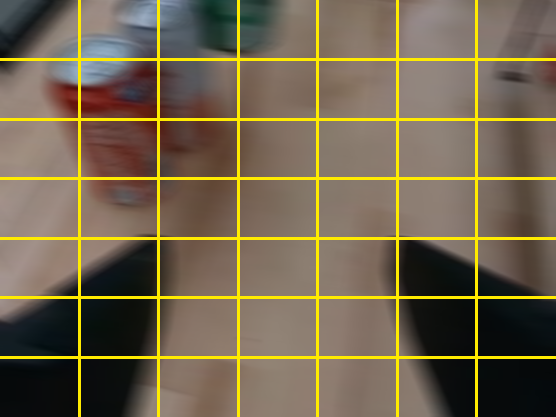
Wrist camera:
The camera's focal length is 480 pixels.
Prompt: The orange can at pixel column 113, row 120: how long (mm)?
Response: 124

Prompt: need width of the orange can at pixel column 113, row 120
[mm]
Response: 62

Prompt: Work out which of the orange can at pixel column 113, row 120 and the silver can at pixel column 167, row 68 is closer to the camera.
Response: orange can

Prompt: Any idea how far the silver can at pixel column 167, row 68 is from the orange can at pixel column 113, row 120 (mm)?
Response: 70

